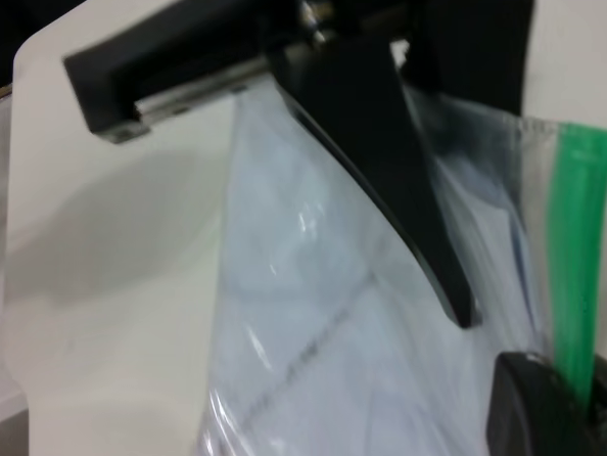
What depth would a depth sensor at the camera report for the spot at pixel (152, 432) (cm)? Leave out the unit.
35.2
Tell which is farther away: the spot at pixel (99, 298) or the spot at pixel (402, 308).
spot at pixel (99, 298)
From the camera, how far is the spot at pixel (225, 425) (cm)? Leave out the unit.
33.2
